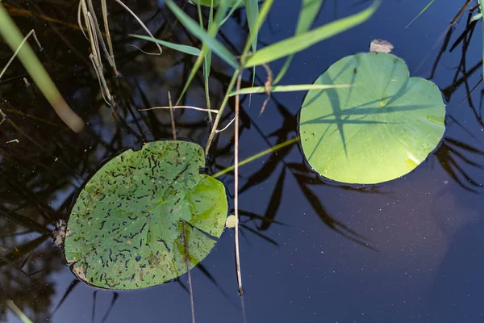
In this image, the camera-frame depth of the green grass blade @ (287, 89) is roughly 66 centimetres.
